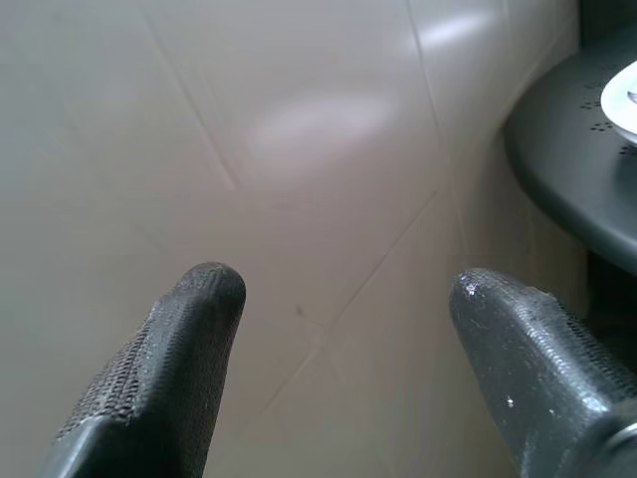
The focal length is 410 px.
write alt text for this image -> Two dark gripper fingers over a glossy, creased beige surface, with part of a dark rounded object and a white dish at the right edge.
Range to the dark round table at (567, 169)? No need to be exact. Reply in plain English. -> 31 cm from the camera.
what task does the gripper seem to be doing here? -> Unclear; nothing is held, maybe just moving or approaching
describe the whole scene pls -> Two dark, textured gripper fingers reach up from the bottom of the frame, open and with nothing between them. Behind them is a shiny beige surface with creases and light reflections. At the right, a dark rounded surface with small marks holds part of a white dish that is cut off by the frame.
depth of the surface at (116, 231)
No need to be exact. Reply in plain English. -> Close to 15 cm.
